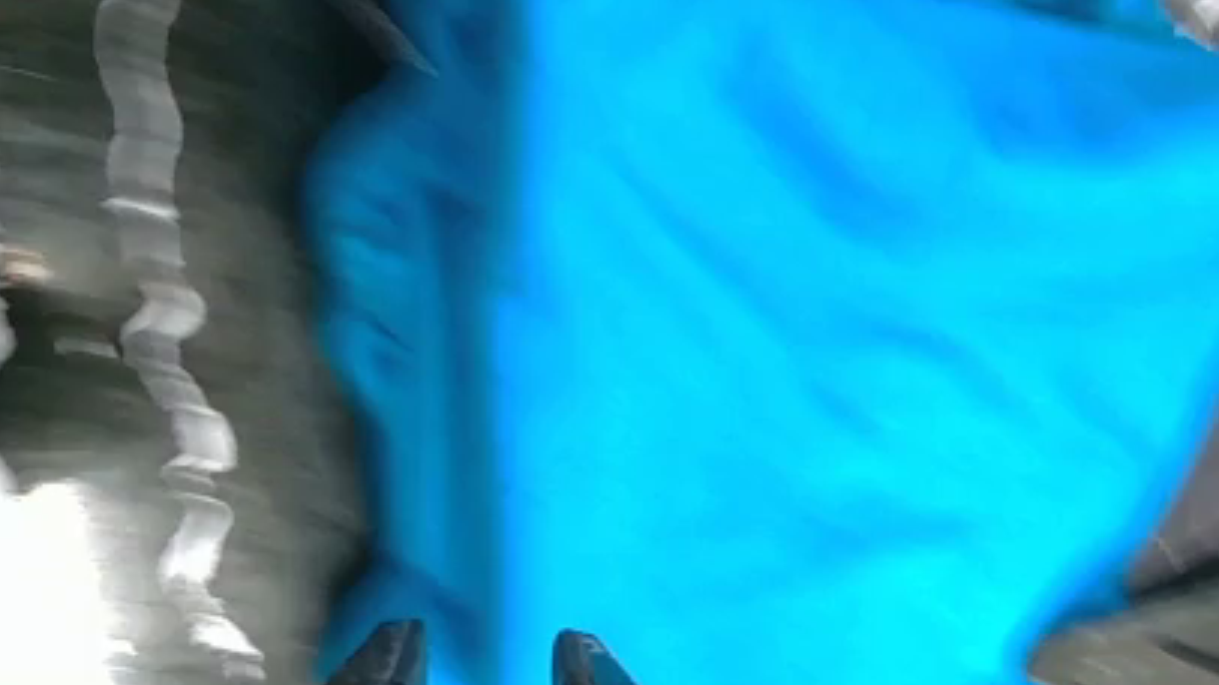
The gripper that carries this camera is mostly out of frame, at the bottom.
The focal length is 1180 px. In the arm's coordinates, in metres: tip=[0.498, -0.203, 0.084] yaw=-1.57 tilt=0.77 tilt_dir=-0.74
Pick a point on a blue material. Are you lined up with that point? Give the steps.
Blue material: pixel (788, 310)
Where the gripper would land if lowered vertically: (273, 502)
Error right in the picture: about 0.095 m
Error up in the picture: about 0.030 m
Picture right, in the arm's axes = (cos(yaw), sin(yaw)) = (cos(-1.57), sin(-1.57)) = (0.001, -1.000)
Picture up, in the arm's axes = (-sin(yaw), cos(yaw)) = (1.000, 0.001)
Move = error right * picture right + error up * picture up = 0.095 * (0.001, -1.000) + 0.030 * (1.000, 0.001) = (0.030, -0.095) m
New position = tip + move = (0.498, -0.203) + (0.030, -0.095) = (0.528, -0.298) m
Distance to move = sqrt(0.030^2 + (-0.095)^2) = 0.100 m
Lined up (within 0.02 m)? 0.100 >= 0.02, so no
